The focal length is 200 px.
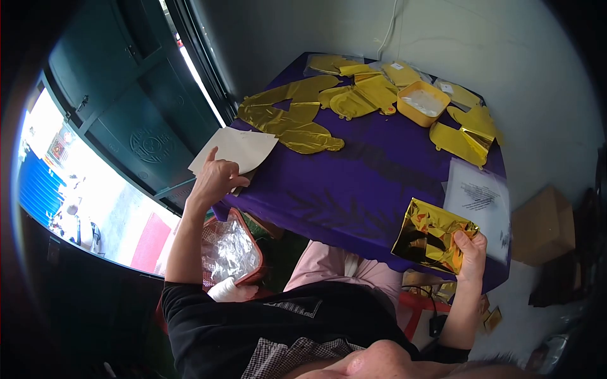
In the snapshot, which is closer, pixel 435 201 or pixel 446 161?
pixel 435 201

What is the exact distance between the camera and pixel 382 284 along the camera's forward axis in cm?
50.0

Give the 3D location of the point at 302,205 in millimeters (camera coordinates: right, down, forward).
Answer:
(-24, 28, 416)

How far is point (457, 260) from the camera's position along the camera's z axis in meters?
0.268

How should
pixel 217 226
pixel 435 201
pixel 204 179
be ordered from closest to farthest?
pixel 204 179
pixel 435 201
pixel 217 226

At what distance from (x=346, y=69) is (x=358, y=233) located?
2.024ft

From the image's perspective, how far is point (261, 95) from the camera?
62.7 centimetres

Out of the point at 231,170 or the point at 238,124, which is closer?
the point at 231,170

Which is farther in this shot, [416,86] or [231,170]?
[416,86]

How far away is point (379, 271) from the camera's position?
549 millimetres

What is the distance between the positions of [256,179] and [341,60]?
63.6cm

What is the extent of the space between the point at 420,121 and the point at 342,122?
23.1 cm

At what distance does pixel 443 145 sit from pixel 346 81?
0.399m

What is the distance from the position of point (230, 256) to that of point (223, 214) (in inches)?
15.48

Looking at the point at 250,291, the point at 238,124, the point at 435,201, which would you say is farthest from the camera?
the point at 250,291

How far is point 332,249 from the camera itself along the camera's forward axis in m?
0.573

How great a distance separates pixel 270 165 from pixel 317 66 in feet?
1.662

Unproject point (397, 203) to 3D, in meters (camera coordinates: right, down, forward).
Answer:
(0.181, 0.024, 0.396)

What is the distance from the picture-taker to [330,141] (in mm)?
484

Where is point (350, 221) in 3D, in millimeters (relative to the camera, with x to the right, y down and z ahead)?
(73, 60, 389)

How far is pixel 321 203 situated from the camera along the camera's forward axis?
1.357 feet

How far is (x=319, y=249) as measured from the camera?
0.576 meters

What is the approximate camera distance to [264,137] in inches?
19.39
